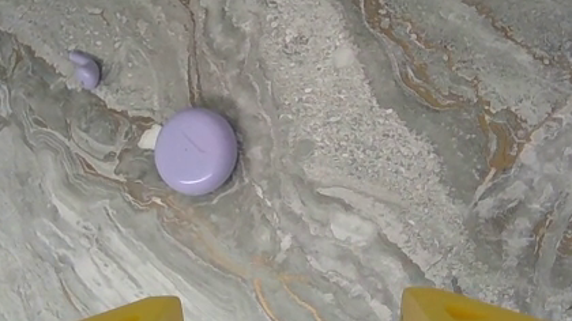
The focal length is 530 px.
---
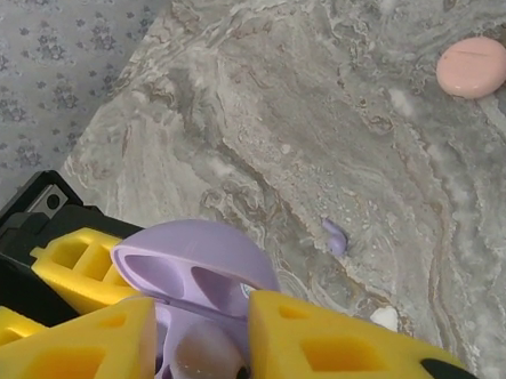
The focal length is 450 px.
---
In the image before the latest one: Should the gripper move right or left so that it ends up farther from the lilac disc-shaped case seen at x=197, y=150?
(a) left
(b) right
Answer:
b
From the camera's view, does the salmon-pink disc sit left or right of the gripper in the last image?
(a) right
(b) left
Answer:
a
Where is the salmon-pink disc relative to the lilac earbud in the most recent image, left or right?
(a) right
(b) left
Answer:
a
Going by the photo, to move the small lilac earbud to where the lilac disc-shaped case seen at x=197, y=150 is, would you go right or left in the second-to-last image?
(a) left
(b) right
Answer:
b
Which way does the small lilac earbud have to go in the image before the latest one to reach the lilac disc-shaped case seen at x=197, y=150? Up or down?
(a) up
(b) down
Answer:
b
